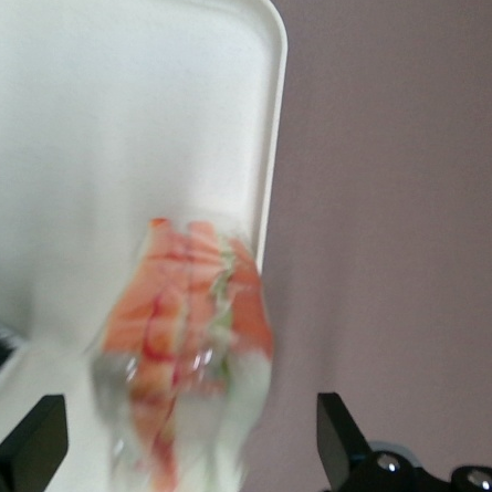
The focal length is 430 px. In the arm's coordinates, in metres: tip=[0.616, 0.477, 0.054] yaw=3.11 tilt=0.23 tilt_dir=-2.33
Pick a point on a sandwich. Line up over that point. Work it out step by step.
Sandwich: at (186, 330)
Spot straight below the gripper: (196, 397)
Gap right in the image ≈ -0.003 m
Gap up in the image ≈ 0.024 m
Image right, in the arm's axes = (cos(yaw), sin(yaw)) = (cos(3.11), sin(3.11)) = (-1.000, 0.032)
Image up, in the arm's axes = (-sin(yaw), cos(yaw)) = (-0.032, -1.000)
Move = gap right × image right + gap up × image up = -0.003 × (-1.000, 0.032) + 0.024 × (-0.032, -1.000) = (0.002, -0.024) m
New position = tip + move = (0.616, 0.477) + (0.002, -0.024) = (0.618, 0.453) m
Distance to move = √(0.002² + (-0.024)²) = 0.024 m
Already lined up (within 0.02 m)? 0.024 ≥ 0.02, so no
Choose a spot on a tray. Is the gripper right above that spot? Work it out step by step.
Tray: at (86, 118)
Spot straight below the gripper: (196, 397)
Gap right in the image ≈ -0.048 m
Gap up in the image ≈ 0.123 m
Image right, in the arm's axes = (cos(yaw), sin(yaw)) = (cos(3.11), sin(3.11)) = (-1.000, 0.032)
Image up, in the arm's axes = (-sin(yaw), cos(yaw)) = (-0.032, -1.000)
Move = gap right × image right + gap up × image up = -0.048 × (-1.000, 0.032) + 0.123 × (-0.032, -1.000) = (0.044, -0.125) m
New position = tip + move = (0.616, 0.477) + (0.044, -0.125) = (0.660, 0.352) m
Distance to move = √(0.044² + (-0.125)²) = 0.133 m
Lined up (within 0.02 m)? 0.133 ≥ 0.02, so no
